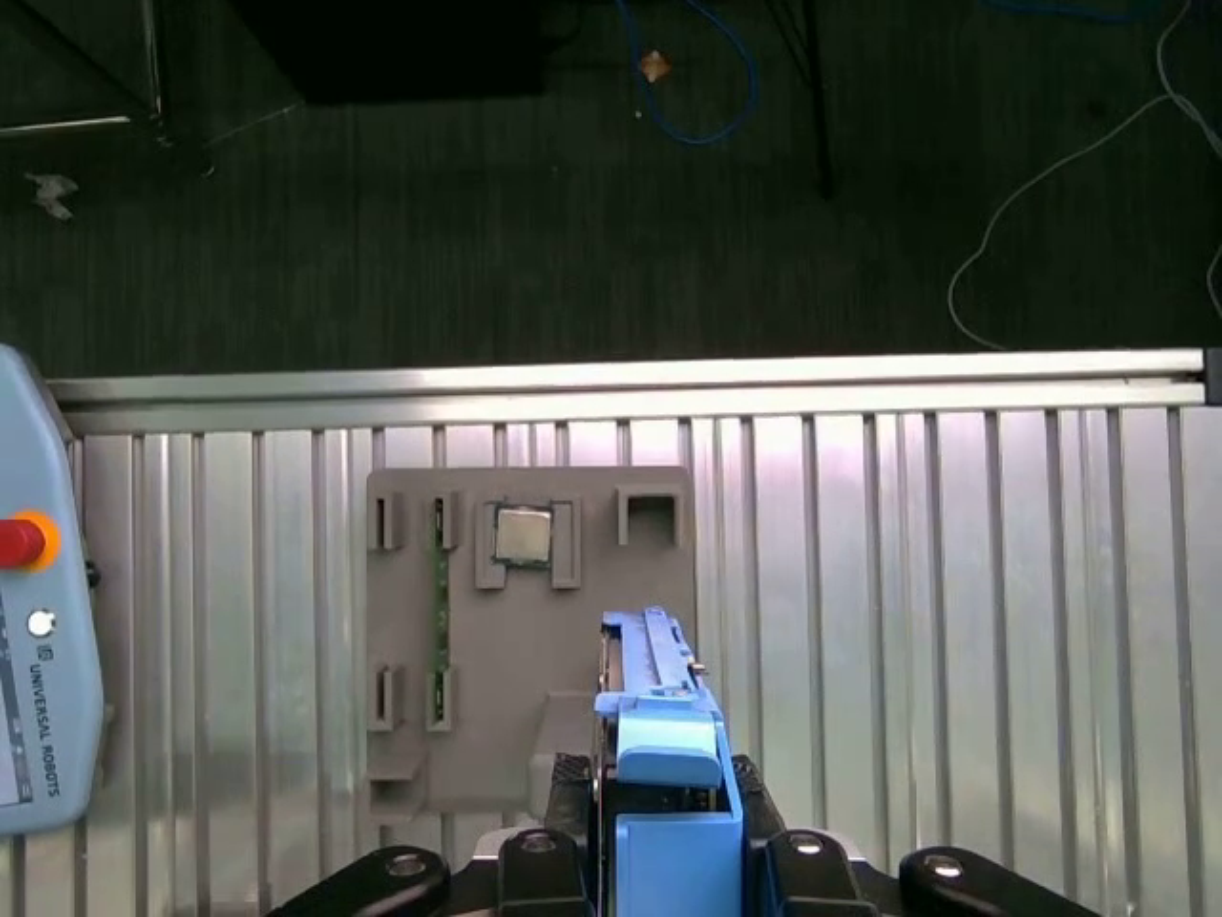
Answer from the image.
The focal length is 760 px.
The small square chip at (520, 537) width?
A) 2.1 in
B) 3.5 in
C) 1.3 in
C
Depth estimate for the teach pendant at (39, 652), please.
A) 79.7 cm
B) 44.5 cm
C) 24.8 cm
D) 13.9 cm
B
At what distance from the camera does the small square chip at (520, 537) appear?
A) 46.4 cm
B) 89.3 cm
A
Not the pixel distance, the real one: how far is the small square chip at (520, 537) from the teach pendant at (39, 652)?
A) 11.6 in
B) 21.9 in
A
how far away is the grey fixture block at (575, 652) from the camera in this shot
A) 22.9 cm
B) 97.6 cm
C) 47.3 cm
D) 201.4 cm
C
